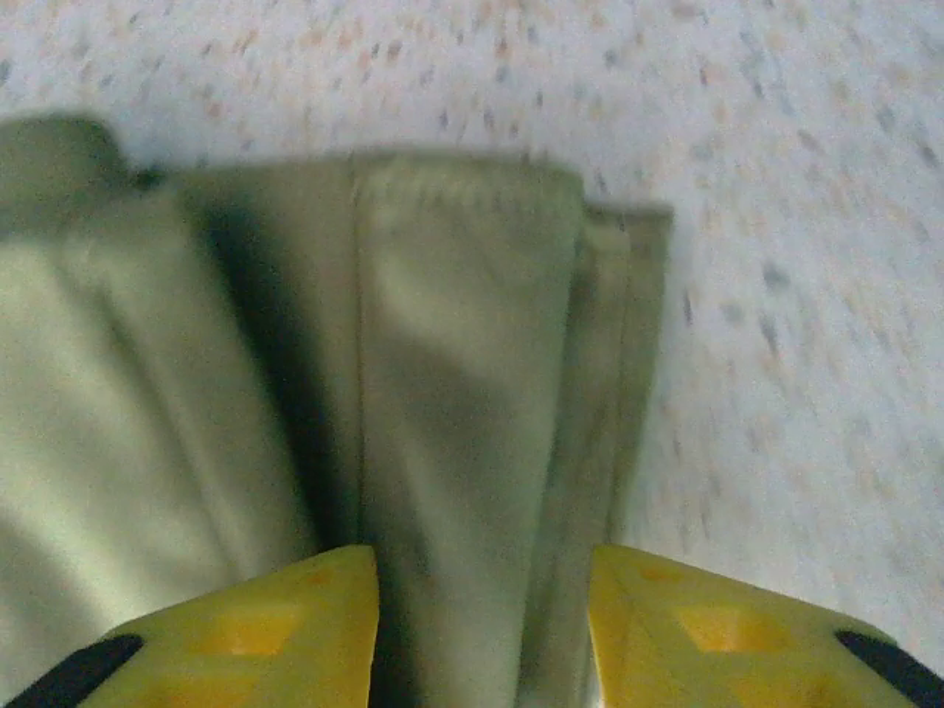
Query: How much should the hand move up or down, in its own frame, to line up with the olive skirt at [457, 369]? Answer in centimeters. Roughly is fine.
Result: up: 3 cm
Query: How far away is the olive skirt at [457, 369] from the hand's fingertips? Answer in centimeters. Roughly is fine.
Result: 3 cm
